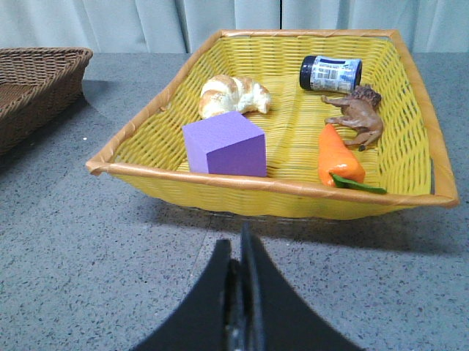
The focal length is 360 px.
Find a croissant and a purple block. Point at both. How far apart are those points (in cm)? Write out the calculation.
Croissant: at (225, 93), depth ≈ 45.6 cm
Purple block: at (225, 144), depth ≈ 31.7 cm
Difference in the image plane ≈ 7.4 cm
Depth difference = 45.6 − 31.7 = 13.9 cm
Total distance = √(difference in the image plane² + depth difference²) = √(7.4² + 13.9²) = 15.7 cm
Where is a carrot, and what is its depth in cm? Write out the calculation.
Pixel: (335, 160)
Edges: (318, 172), (349, 150)
Apparent span = √((349 − 318)² + (172 − 150)²) = 38 px
Physical span ≈ 3.7 cm
Depth = focal length × physical span ÷ apparent span = 360 × 3.7 ÷ 38 = 35.1 cm
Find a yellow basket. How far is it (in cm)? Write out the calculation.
Pixel: (145, 155)
Edges: (127, 124), (438, 124)
Apparent span = 438 − 127 = 311 px
Physical span ≈ 29.5 cm
Depth = focal length × physical span ÷ apparent span = 360 × 29.5 ÷ 311 = 34.1 cm
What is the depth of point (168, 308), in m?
0.28
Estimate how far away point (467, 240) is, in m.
0.31
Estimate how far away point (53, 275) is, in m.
0.31
